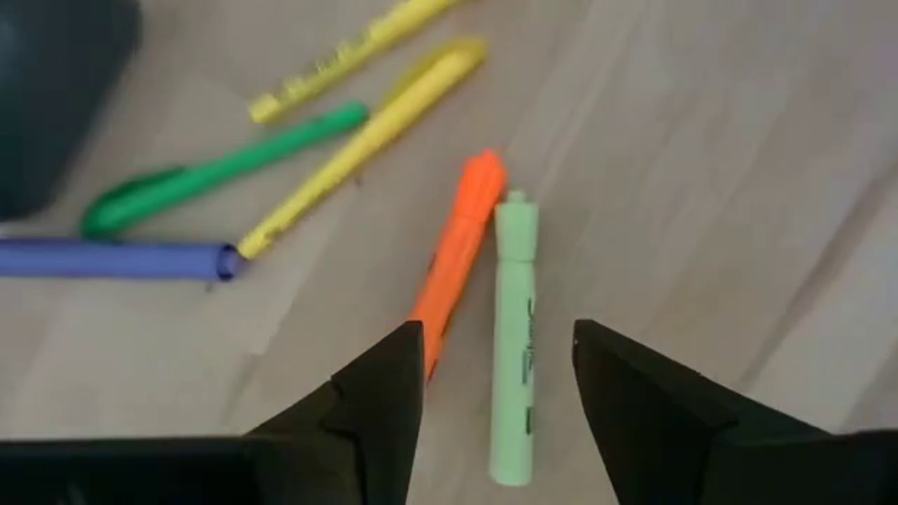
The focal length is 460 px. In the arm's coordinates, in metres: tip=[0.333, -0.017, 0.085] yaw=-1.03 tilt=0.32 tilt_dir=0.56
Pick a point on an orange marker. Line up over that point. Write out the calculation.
Orange marker: at (459, 258)
Going straight down, the gripper lands at: (477, 293)
Gap right in the image ≈ -0.009 m
Gap up in the image ≈ 0.017 m
Image right, in the arm's axes = (cos(yaw), sin(yaw)) = (cos(-1.03), sin(-1.03)) = (0.515, -0.857)
Image up, in the arm's axes = (-sin(yaw), cos(yaw)) = (0.857, 0.515)
Move = gap right × image right + gap up × image up = -0.009 × (0.515, -0.857) + 0.017 × (0.857, 0.515) = (0.010, 0.016) m
Goal = tip + move = (0.333, -0.017) + (0.010, 0.016) = (0.343, -0.001) m
Length of the move = √(0.010² + 0.016²) = 0.019 m
Lined up before moving (within 0.02 m)? 0.019 < 0.02, so yes
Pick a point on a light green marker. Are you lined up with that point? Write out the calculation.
Light green marker: at (512, 337)
Going straight down, the gripper lands at: (477, 293)
Gap right in the image ≈ 0.014 m
Gap up in the image ≈ -0.017 m
Image right, in the arm's axes = (cos(yaw), sin(yaw)) = (cos(-1.03), sin(-1.03)) = (0.515, -0.857)
Image up, in the arm's axes = (-sin(yaw), cos(yaw)) = (0.857, 0.515)
Move = gap right × image right + gap up × image up = 0.014 × (0.515, -0.857) + (-0.017) × (0.857, 0.515) = (-0.007, -0.021) m
Goal = tip + move = (0.333, -0.017) + (-0.007, -0.021) = (0.326, -0.038) m
Length of the move = √((-0.007)² + (-0.021)²) = 0.022 m
Lined up (within 0.02 m)? 0.022 ≥ 0.02, so no
